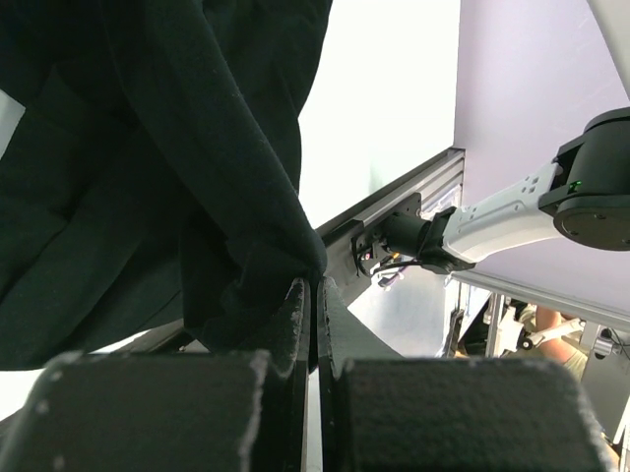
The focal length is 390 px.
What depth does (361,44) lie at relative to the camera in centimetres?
47.2

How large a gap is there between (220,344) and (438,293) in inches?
31.20

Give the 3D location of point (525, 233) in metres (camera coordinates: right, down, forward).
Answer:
(0.226, -0.002, 0.417)

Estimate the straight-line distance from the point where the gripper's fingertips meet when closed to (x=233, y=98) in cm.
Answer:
9.3

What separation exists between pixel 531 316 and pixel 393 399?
1637 mm

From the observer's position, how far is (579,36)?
60.2cm

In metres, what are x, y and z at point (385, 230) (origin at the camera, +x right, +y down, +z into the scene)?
(0.105, -0.008, 0.601)

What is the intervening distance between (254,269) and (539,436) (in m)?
0.138

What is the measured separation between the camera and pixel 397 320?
0.741 m

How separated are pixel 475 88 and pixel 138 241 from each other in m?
0.681

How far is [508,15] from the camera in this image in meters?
0.644

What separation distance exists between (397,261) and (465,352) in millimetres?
1208

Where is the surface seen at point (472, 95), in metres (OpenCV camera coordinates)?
(0.298, -0.269, 0.737)

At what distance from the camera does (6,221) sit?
0.231 meters

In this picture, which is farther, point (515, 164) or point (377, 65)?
point (515, 164)

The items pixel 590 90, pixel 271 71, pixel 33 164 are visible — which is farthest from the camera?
pixel 590 90

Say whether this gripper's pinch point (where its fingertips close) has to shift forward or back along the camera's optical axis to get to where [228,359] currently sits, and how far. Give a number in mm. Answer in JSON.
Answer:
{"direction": "back", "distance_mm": 116}

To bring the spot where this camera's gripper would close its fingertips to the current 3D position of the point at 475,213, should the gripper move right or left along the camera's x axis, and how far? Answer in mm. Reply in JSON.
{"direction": "right", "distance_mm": 200}

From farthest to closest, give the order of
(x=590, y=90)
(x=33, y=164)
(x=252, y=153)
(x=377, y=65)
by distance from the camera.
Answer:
(x=590, y=90)
(x=377, y=65)
(x=33, y=164)
(x=252, y=153)

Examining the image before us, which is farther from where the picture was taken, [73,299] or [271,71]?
[271,71]

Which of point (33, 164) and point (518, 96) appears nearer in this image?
point (33, 164)

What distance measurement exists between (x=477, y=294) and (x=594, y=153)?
2.879 ft

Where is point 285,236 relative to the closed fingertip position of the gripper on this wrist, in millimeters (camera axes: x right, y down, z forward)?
(-12, -17, 19)

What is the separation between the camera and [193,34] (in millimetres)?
179

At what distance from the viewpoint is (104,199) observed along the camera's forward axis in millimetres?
265

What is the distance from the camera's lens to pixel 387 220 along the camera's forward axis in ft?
1.993

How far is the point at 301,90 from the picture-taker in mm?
396
